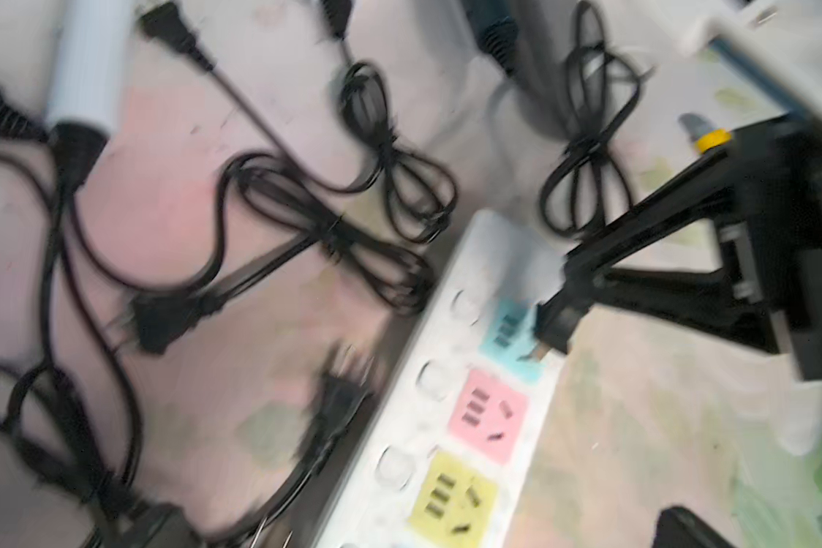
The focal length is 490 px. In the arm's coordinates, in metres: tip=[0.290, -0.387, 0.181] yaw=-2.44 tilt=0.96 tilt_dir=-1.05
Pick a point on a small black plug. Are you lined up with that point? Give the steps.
Small black plug: at (551, 333)
Spot straight below the gripper: (342, 502)
Error right in the picture ≈ 0.085 m
Error up in the picture ≈ 0.064 m
Picture right, in the arm's axes = (cos(yaw), sin(yaw)) = (cos(-2.44), sin(-2.44)) = (-0.764, -0.645)
Picture up, in the arm's axes = (-sin(yaw), cos(yaw)) = (0.645, -0.764)
Move = error right * picture right + error up * picture up = 0.085 * (-0.764, -0.645) + 0.064 * (0.645, -0.764) = (-0.024, -0.104) m
New position = tip + move = (0.290, -0.387) + (-0.024, -0.104) = (0.266, -0.491) m
Distance to move = sqrt((-0.024)^2 + (-0.104)^2) = 0.107 m
Lined up (within 0.02 m)? 0.107 >= 0.02, so no
